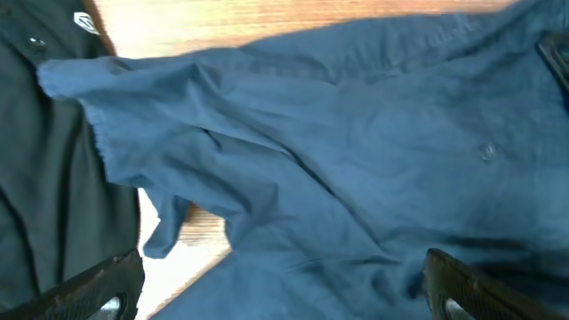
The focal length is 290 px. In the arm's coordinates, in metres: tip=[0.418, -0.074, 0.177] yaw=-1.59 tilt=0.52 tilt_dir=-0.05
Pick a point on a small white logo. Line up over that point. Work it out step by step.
Small white logo: pixel (82, 18)
Where the gripper would land: (280, 207)
Offset right in the image ≈ -0.186 m
Offset up in the image ≈ 0.174 m
Image right, in the arm's axes = (cos(yaw), sin(yaw)) = (cos(-1.59), sin(-1.59)) = (-0.019, -1.000)
Image up, in the arm's axes = (-sin(yaw), cos(yaw)) = (1.000, -0.019)
Move = offset right * image right + offset up * image up = -0.186 * (-0.019, -1.000) + 0.174 * (1.000, -0.019) = (0.178, 0.183) m
Target = tip + move = (0.418, -0.074) + (0.178, 0.183) = (0.596, 0.109) m
Distance to move = sqrt(0.178^2 + 0.183^2) = 0.255 m
Lined up already (within 0.02 m)? 0.255 >= 0.02, so no
